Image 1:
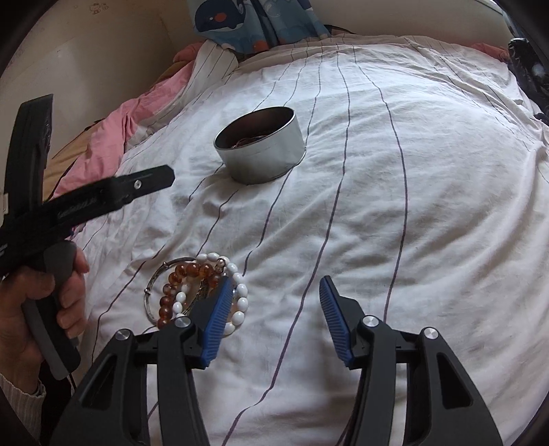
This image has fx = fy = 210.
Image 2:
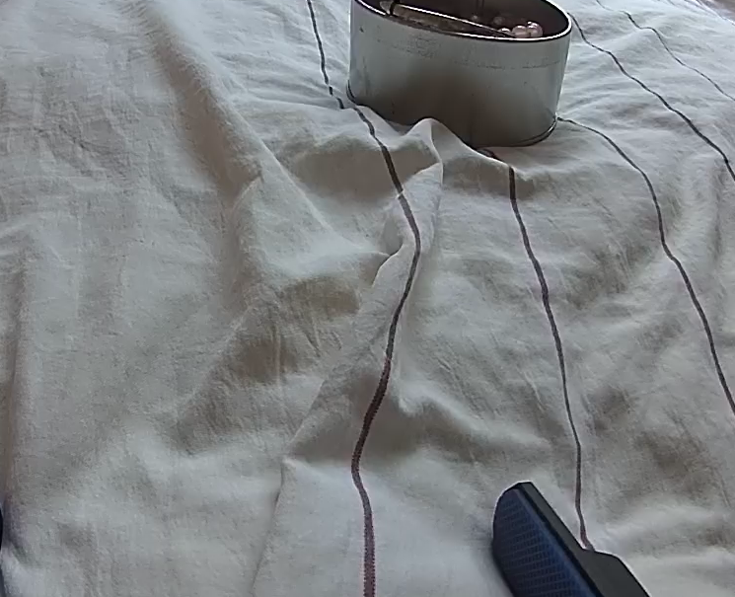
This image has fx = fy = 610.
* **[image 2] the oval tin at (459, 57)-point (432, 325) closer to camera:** point (432, 325)
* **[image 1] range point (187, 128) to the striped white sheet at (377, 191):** 0.389 m
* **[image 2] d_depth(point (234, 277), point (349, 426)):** 0.026 m
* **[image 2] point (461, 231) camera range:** 0.177 m
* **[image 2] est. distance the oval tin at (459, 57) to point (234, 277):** 0.132 m
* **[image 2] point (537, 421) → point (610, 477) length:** 0.022 m
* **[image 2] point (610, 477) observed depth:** 0.129 m
